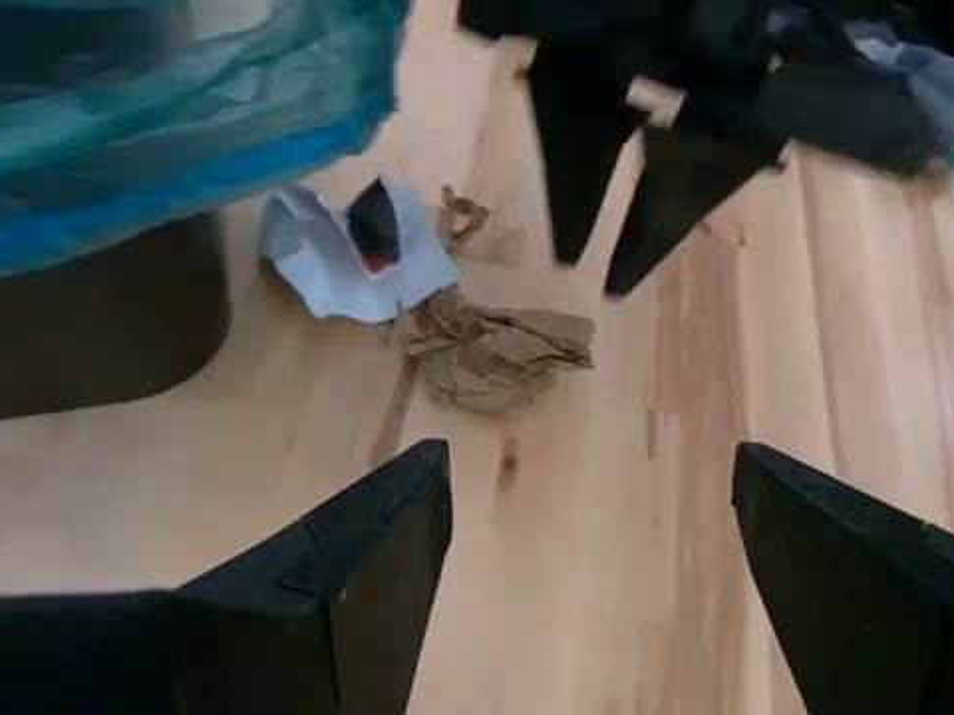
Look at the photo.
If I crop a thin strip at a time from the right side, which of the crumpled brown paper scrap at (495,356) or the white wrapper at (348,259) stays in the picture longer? the white wrapper
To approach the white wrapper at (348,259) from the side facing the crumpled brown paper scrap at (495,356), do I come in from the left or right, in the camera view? right
